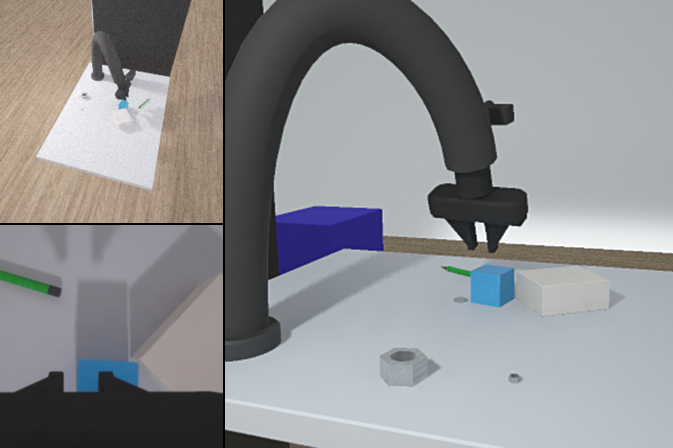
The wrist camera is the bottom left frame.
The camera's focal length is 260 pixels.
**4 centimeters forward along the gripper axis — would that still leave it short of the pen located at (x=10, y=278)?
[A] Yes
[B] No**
A

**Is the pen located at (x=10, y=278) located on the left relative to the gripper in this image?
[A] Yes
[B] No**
A

